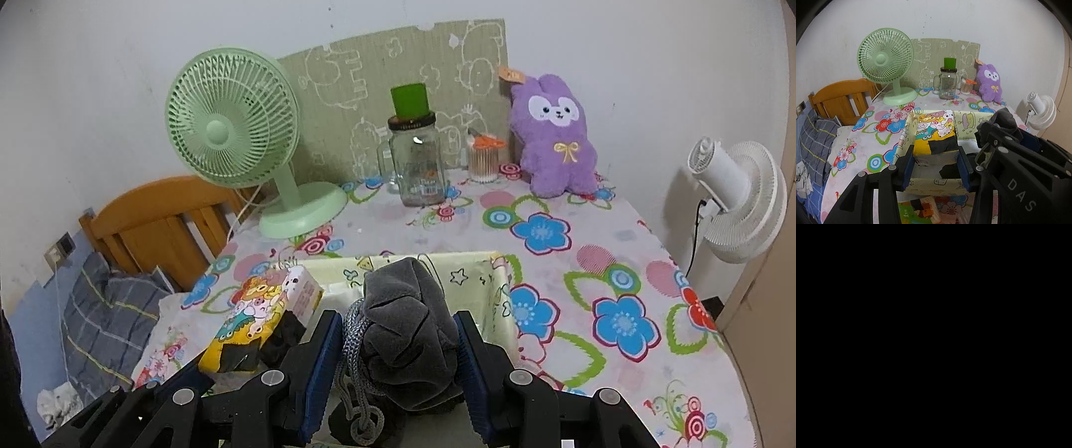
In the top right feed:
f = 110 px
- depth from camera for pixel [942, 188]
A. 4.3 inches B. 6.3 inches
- A. 4.3 inches
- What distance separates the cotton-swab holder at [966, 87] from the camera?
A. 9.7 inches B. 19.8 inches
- B. 19.8 inches
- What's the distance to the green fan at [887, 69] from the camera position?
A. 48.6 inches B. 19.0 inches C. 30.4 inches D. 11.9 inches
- D. 11.9 inches
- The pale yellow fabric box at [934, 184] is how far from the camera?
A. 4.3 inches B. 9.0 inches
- A. 4.3 inches
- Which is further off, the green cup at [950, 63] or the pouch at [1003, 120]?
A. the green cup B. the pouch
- A. the green cup
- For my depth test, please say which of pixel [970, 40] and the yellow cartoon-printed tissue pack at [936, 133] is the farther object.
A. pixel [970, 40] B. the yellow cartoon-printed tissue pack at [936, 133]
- A. pixel [970, 40]
